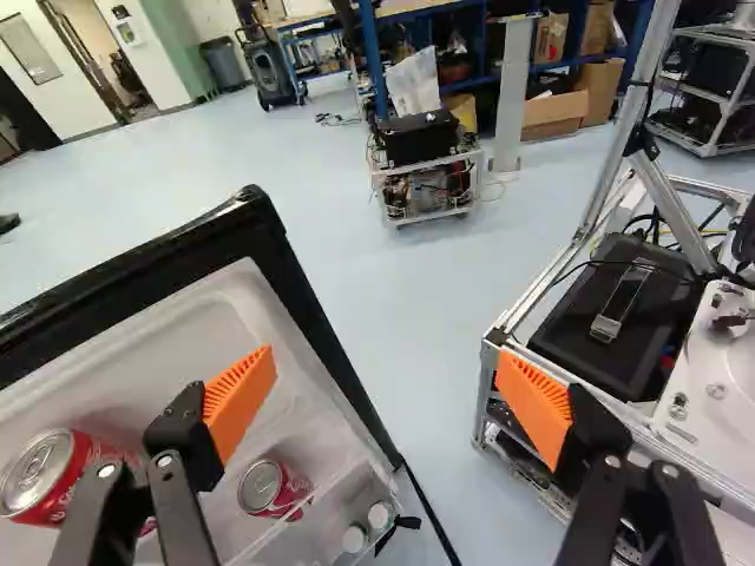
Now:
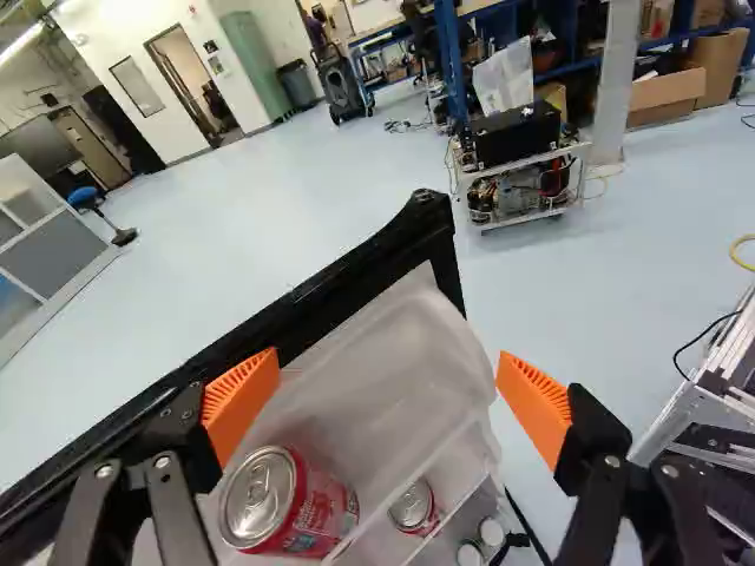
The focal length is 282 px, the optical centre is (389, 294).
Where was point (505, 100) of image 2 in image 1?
[415, 105]
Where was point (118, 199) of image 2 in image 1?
[3, 179]
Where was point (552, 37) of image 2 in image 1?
[464, 50]
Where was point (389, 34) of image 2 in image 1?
[321, 24]
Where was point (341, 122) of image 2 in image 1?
[270, 108]
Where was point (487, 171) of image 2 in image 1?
[397, 169]
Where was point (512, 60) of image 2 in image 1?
[419, 68]
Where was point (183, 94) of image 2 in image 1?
[85, 62]
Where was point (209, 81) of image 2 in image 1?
[118, 50]
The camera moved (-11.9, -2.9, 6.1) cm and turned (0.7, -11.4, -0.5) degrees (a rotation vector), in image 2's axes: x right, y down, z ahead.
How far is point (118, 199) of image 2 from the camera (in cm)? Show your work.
Match in image 1: (3, 179)
Lens distortion: too large to triangulate
Depth ≈ 592.4 cm
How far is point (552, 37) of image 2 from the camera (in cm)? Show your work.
Match in image 1: (464, 50)
Lens distortion: too large to triangulate
Depth ≈ 168.9 cm
